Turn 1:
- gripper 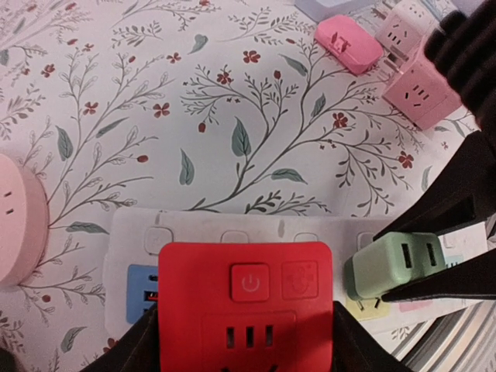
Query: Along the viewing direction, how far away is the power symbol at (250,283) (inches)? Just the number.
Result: 3.1
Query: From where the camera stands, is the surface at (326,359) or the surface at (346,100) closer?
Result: surface at (326,359)
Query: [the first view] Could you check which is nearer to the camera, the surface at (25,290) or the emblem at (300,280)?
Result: emblem at (300,280)
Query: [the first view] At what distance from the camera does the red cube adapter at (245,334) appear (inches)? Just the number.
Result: 3.0
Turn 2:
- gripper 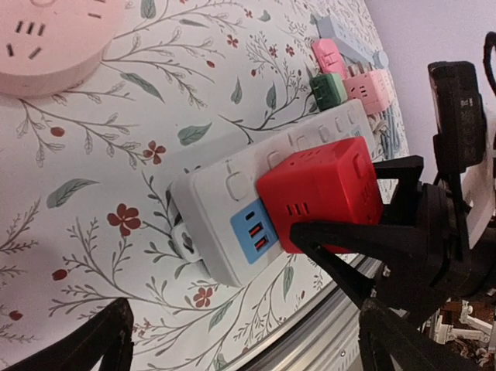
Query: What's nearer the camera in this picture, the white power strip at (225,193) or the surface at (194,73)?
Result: white power strip at (225,193)
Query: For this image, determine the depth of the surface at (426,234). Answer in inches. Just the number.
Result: 4.4
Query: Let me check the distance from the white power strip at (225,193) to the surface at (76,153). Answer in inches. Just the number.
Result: 3.5
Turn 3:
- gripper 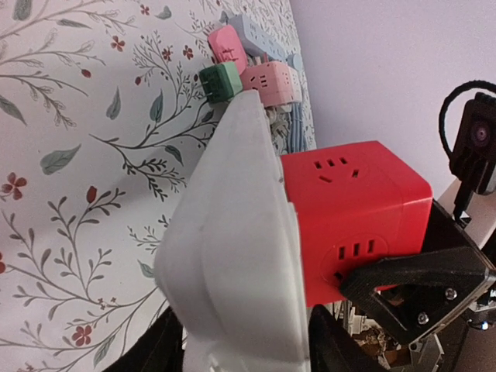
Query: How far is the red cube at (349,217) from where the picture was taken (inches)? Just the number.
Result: 3.5
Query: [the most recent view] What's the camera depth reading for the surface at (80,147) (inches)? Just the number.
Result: 5.9
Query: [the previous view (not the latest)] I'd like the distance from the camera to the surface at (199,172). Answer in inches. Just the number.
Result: 5.6
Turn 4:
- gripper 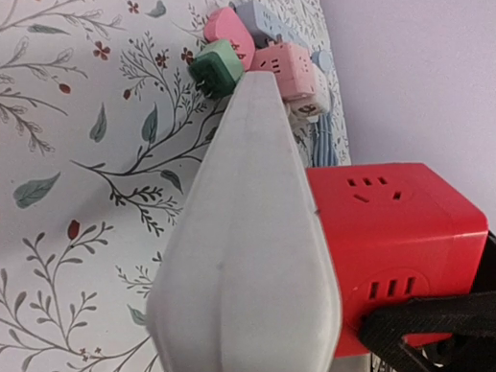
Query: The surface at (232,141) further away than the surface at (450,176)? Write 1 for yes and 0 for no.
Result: 0
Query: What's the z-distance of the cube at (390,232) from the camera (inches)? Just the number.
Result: 3.5
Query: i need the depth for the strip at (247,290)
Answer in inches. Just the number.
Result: 1.9
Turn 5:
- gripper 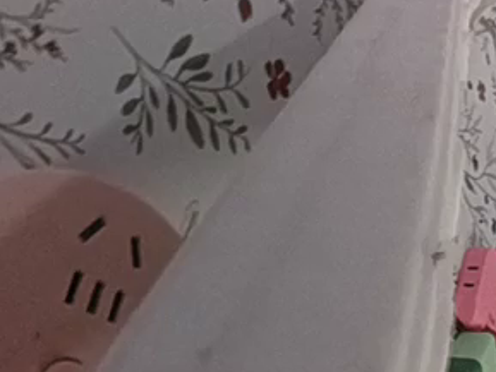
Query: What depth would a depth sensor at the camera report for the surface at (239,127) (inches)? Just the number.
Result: 8.4
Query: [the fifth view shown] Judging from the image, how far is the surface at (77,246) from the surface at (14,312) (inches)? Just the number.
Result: 0.9
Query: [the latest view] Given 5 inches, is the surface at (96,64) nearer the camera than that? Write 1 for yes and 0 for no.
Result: 0
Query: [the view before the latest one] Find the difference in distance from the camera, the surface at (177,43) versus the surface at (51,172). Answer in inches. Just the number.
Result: 4.0
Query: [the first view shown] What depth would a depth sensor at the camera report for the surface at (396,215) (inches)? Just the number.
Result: 7.6
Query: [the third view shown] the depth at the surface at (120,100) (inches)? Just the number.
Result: 7.1
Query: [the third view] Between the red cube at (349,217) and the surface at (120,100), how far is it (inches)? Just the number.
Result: 7.0
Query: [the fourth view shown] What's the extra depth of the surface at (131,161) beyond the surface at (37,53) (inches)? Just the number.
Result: 2.3
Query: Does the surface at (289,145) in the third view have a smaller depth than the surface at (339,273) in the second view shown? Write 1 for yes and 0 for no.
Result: 0
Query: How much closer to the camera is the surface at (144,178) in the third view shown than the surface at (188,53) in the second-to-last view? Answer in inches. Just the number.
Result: 3.0
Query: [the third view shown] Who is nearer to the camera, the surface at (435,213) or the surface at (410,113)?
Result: surface at (435,213)
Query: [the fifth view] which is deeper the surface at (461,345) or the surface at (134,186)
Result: surface at (461,345)
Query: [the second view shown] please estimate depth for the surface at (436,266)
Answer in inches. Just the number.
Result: 4.0
